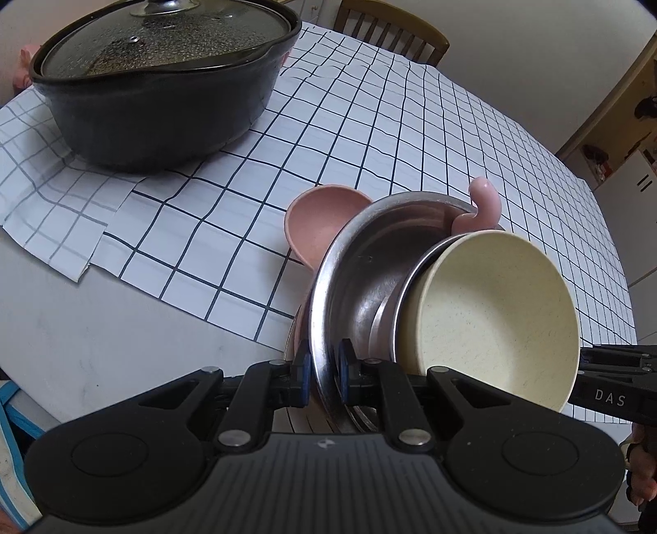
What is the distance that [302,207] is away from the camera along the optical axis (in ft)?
0.680

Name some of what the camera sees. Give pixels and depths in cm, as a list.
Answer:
- tilted steel bowl [357, 267]: 17.0 cm
- cream bowl [492, 321]: 16.2 cm
- black lidded pot [164, 90]: 15.5 cm
- pink bowl [316, 222]: 21.8 cm
- wooden chair [390, 24]: 90.1 cm
- checked tablecloth [369, 136]: 36.0 cm

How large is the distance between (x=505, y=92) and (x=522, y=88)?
0.088m

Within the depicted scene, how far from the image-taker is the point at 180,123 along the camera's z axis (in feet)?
0.638

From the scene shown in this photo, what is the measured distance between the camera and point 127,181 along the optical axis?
0.225m

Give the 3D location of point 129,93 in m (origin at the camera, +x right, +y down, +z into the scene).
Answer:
(-0.128, -0.118, 0.145)

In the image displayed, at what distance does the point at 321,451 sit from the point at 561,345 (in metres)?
0.158

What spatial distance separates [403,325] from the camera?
12.3 centimetres

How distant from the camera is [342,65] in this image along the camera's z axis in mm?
449

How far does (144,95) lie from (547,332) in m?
0.294

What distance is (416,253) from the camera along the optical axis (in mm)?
186

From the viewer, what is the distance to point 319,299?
0.464 ft

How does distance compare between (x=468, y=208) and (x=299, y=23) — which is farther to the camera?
(x=299, y=23)

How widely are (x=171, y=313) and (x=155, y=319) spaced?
14mm

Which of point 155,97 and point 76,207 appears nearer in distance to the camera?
point 155,97

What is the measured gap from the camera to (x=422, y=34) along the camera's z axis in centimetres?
85.6

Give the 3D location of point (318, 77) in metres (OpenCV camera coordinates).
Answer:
(-0.010, -0.301, 0.404)

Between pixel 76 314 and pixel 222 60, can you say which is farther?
pixel 76 314
